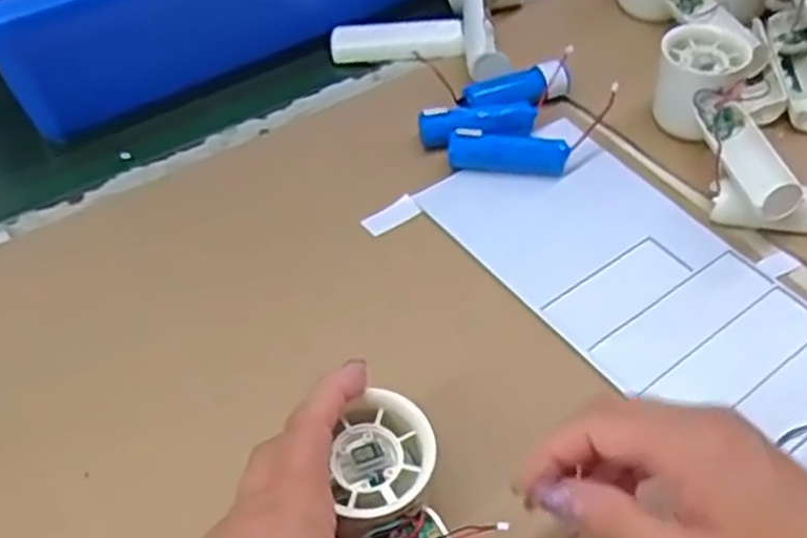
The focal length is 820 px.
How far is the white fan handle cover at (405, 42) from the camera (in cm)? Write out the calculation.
Edge pixels: (330, 46), (463, 37)
True size ≈ 9.5 cm
Apparent size = sqrt((463 - 330)^2 + (46 - 37)^2) = 133 px
Depth = focal length * true size / apparent size = 820 * 9.5 / 133 = 58.6 cm
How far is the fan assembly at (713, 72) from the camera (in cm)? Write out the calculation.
Edge pixels: (700, 23), (769, 220)
True size ≈ 13.0 cm
Apparent size = sqrt((769 - 700)^2 + (220 - 23)^2) = 209 px
Depth = focal length * true size / apparent size = 820 * 13.0 / 209 = 51.0 cm
